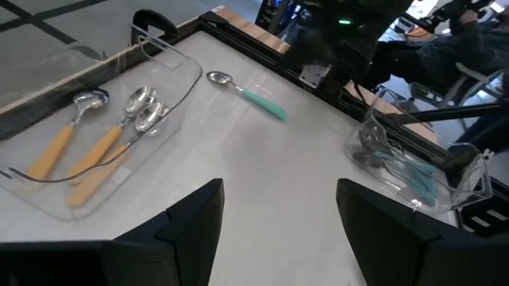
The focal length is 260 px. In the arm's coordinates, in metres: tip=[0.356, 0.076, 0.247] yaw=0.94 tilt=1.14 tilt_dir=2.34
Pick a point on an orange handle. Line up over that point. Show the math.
Orange handle: at (40, 171)
Spot straight below the gripper: below the image
Offset right in the image: about -0.208 m
Offset up in the image: about 0.132 m
Image right, in the arm's axes = (cos(yaw), sin(yaw)) = (cos(0.94), sin(0.94)) = (0.590, 0.808)
Image up, in the arm's axes = (-sin(yaw), cos(yaw)) = (-0.808, 0.590)
Move = offset right * image right + offset up * image up = -0.208 * (0.590, 0.808) + 0.132 * (-0.808, 0.590) = (-0.229, -0.090) m
New position = tip + move = (0.356, 0.076) + (-0.229, -0.090) = (0.127, -0.014) m
Length of the move = sqrt((-0.229)^2 + (-0.090)^2) = 0.246 m
Lined up before moving (within 0.02 m)? 0.246 >= 0.02, so no
